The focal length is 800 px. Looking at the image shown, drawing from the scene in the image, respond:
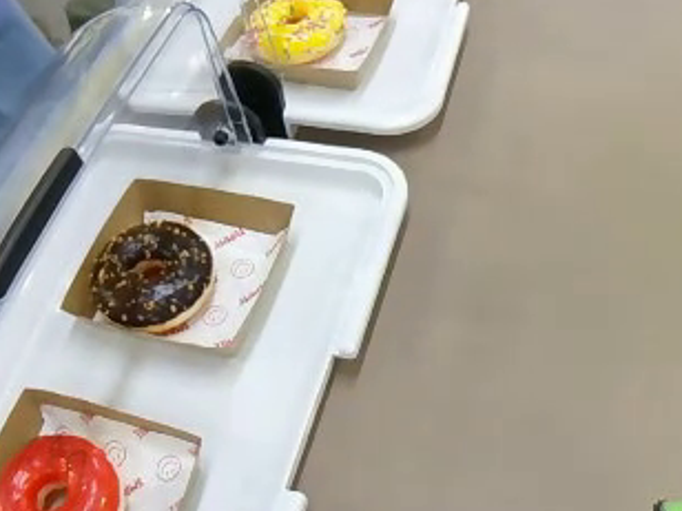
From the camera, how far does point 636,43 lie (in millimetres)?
712

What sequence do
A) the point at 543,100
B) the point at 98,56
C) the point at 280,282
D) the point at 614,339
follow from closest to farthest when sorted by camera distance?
the point at 98,56 < the point at 614,339 < the point at 280,282 < the point at 543,100

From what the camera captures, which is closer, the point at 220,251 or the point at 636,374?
the point at 636,374

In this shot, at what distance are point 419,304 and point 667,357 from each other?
0.589ft

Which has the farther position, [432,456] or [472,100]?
[472,100]

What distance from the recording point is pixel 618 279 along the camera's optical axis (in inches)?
22.05

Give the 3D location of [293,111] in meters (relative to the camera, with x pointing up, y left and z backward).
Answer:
(0.121, 0.040, -0.665)

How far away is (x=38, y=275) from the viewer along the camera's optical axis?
0.61m

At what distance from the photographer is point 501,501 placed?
0.47 meters

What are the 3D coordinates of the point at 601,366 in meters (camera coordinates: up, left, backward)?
(-0.074, -0.177, -0.522)

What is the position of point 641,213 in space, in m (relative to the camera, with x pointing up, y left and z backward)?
(0.035, -0.232, -0.594)

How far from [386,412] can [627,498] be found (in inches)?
6.58

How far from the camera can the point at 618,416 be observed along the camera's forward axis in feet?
1.64

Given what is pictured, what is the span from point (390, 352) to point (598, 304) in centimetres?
15.3

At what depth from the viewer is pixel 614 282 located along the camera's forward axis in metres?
0.56

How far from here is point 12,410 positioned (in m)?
0.51

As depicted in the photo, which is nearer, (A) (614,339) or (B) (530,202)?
(A) (614,339)

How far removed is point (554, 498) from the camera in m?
0.47

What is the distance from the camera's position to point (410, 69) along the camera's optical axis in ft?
2.31

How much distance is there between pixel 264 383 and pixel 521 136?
301mm

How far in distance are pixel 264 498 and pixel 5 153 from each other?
0.858 ft

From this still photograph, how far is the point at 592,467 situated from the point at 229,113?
371mm

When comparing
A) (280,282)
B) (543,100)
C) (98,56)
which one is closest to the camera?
(98,56)
